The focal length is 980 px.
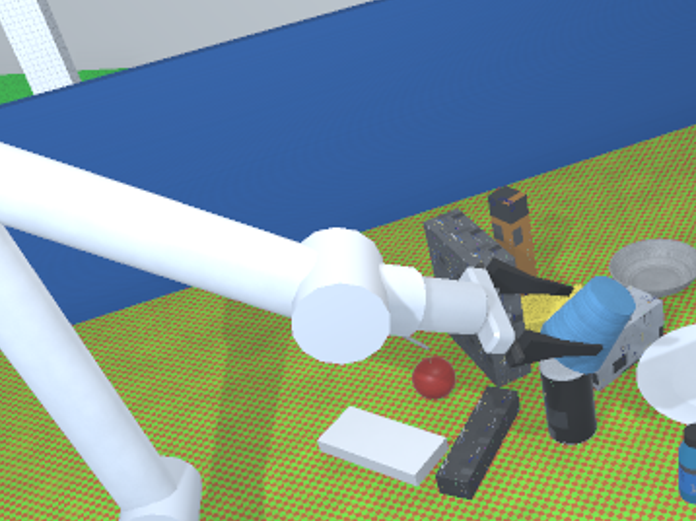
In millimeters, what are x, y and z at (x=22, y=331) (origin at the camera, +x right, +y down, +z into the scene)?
(-297, 68, 944)

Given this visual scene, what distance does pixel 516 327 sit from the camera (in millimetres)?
1350

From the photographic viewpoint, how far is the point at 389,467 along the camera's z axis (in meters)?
1.28

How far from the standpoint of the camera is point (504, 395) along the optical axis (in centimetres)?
132.0

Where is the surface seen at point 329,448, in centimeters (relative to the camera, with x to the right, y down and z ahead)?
(-2.5, 25.9, 134.4)

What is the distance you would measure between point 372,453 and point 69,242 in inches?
22.83

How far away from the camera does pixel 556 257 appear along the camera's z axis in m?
1.63

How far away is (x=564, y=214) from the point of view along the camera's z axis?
68.46 inches

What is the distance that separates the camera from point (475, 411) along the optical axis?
1.31 metres

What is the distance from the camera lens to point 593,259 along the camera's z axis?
5.259 feet

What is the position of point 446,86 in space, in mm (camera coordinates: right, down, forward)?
(175, -302, 1748)

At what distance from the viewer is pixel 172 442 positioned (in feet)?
4.79

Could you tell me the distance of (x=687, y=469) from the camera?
109.9cm
